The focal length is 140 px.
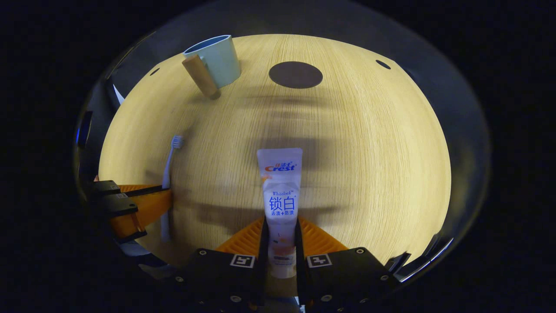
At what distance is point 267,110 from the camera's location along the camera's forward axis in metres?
0.170

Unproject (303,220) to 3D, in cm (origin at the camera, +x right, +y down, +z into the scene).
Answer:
(2.4, 6.5, 12.1)

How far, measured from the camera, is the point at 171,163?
0.513 feet

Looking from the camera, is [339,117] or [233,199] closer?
[233,199]

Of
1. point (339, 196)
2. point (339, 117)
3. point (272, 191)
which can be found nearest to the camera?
point (272, 191)

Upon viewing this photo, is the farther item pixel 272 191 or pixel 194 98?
pixel 194 98

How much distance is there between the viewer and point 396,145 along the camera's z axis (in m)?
0.148

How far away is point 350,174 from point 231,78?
0.235 metres

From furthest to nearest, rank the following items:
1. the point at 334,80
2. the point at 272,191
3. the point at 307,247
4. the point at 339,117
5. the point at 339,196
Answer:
the point at 334,80 → the point at 339,117 → the point at 339,196 → the point at 272,191 → the point at 307,247

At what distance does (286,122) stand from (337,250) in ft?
0.514

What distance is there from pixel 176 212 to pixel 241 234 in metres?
0.115

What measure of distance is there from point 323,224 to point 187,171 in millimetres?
178

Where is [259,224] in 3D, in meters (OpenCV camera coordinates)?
(-0.018, 0.068, 0.116)

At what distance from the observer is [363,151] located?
14.9 centimetres

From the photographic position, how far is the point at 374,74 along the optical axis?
19.4 centimetres

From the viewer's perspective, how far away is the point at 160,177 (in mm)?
151

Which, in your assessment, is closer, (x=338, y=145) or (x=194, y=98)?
(x=338, y=145)

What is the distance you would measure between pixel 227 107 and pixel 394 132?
0.251 meters

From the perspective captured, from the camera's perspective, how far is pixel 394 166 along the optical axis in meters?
0.141

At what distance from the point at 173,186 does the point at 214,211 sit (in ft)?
0.243

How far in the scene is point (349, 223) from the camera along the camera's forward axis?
0.127 meters

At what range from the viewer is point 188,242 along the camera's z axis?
12.7 cm

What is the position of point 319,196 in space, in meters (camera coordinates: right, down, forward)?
(0.043, 0.043, 0.138)
